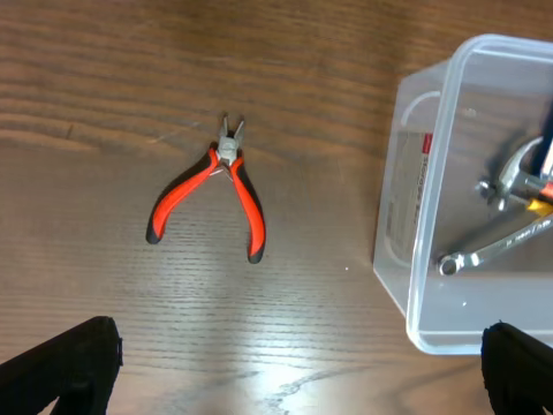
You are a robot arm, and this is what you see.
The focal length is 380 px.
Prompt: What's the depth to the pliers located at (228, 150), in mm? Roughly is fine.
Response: Roughly 268 millimetres from the viewpoint.

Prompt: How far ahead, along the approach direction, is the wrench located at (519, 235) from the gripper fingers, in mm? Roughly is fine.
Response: 202 millimetres along the approach axis.

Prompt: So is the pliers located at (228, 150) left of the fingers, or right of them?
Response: For the pliers located at (228, 150), it's left.

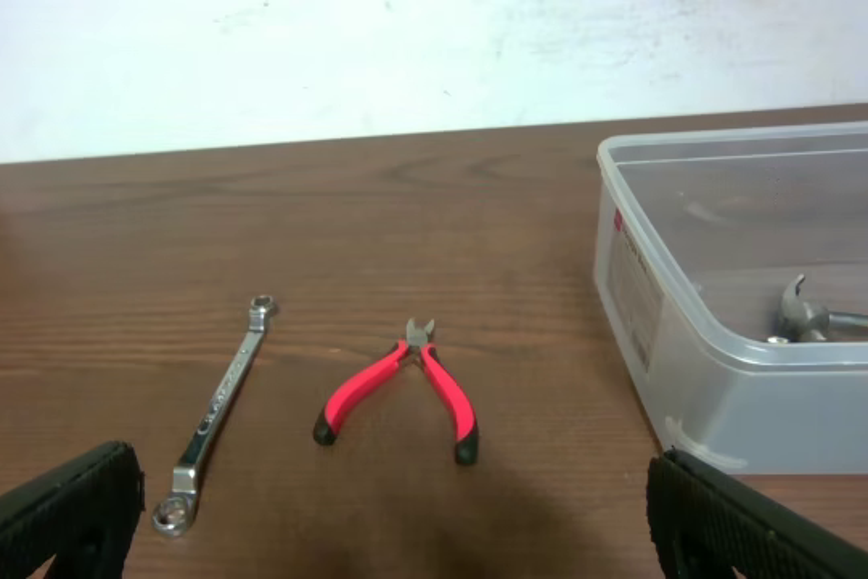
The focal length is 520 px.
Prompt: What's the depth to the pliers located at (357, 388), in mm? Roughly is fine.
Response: Roughly 296 millimetres from the viewpoint.

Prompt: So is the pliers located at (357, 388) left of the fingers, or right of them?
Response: For the pliers located at (357, 388), it's left.

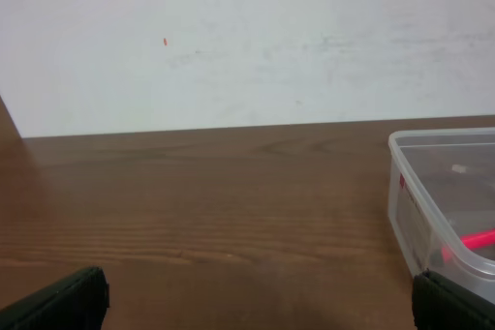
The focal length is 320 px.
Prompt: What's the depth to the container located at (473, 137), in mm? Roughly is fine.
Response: Roughly 315 millimetres from the viewpoint.

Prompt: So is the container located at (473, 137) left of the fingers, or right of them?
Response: For the container located at (473, 137), it's right.

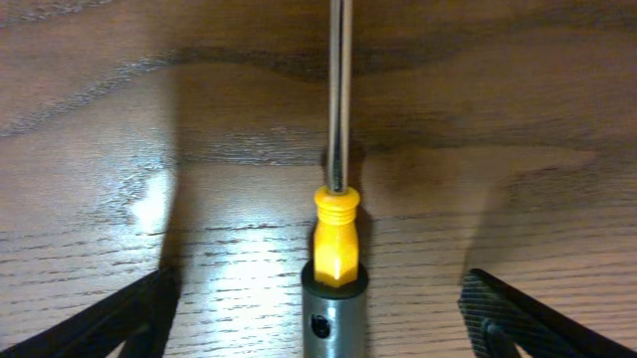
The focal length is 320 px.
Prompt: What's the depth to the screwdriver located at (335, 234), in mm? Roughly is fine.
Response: Roughly 77 millimetres from the viewpoint.

